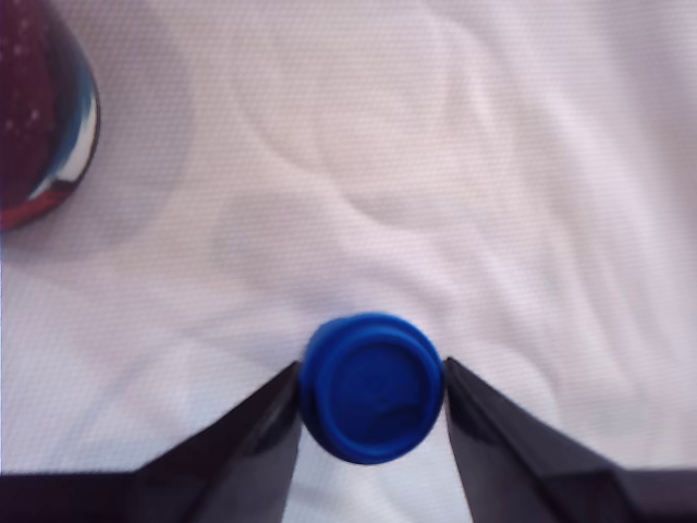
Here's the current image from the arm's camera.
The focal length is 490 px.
Q1. Which sits further from the lens, the white cloth at <457, 162> or the blue coffee capsule at <370, 387>? Answer in a sentence.
A1. Checking the blue coffee capsule at <370, 387> against the white cloth at <457, 162>, the farther from the camera turns out to be the white cloth.

Q2. How far apart, point to point, are the blue coffee capsule at <370, 387> and the red coffee cup at <41, 108>? Answer in a sentence.
A2. The Euclidean distance from the blue coffee capsule at <370, 387> to the red coffee cup at <41, 108> measures 3.5 inches.

Q3. Can I get the width of the blue coffee capsule at <370, 387>? Answer in a sentence.
A3. The estimated width of the blue coffee capsule at <370, 387> is 1.3 inches.

